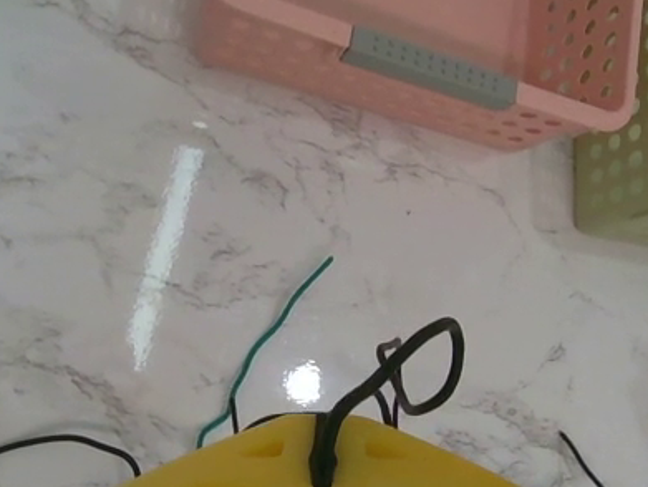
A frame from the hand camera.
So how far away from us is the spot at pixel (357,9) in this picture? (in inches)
14.2 in.
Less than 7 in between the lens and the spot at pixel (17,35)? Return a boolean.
False
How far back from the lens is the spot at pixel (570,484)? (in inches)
14.0 in.
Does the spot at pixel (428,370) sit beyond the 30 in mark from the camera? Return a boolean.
False
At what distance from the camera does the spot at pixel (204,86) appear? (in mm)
327 mm.
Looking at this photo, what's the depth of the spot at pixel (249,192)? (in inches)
12.8 in.
